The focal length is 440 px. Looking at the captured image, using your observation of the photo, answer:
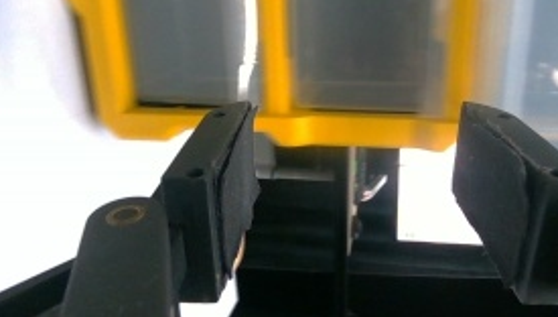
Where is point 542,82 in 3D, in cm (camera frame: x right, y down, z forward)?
(12.8, -3.7, 20.1)

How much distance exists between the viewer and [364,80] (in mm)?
229

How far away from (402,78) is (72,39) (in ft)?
0.598

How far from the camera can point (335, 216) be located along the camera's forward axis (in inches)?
51.53

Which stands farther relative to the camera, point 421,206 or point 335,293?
point 421,206

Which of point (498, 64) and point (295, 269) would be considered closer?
point (498, 64)

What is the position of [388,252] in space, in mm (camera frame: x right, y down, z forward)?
(369, 314, 1474)

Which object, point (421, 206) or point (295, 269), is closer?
point (295, 269)

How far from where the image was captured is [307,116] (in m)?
0.235

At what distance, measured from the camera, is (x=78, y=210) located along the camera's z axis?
267 mm

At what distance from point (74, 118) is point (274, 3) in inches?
5.18

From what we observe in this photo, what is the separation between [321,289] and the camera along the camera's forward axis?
1398mm

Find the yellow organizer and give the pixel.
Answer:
(185, 120)

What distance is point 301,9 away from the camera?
0.224m

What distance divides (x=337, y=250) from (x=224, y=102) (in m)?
1.133

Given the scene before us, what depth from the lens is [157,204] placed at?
7.5 cm

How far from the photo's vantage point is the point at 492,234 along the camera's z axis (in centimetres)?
8.8
